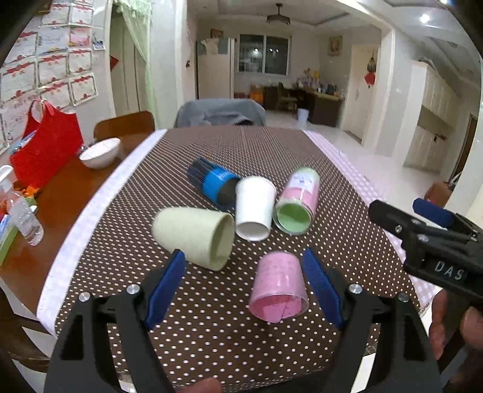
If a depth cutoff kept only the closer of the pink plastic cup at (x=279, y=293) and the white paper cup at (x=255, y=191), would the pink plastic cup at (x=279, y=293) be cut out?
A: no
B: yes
A: no
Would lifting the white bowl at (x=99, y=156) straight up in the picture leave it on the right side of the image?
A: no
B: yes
A: no
